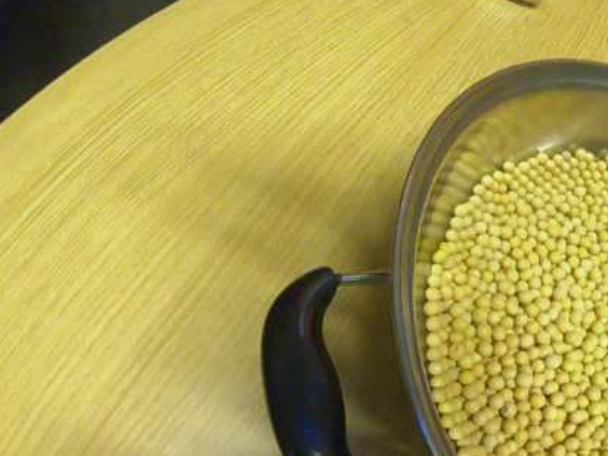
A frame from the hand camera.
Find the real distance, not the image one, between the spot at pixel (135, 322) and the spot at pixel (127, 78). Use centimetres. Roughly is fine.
17cm
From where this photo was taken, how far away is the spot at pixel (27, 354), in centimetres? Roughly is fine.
17cm
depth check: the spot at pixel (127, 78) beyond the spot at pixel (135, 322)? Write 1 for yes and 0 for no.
1
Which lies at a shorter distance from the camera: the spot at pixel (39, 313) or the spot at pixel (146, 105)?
the spot at pixel (39, 313)
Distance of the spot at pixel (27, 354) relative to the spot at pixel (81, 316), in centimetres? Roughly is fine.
3cm
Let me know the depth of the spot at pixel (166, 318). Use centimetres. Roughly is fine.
19cm
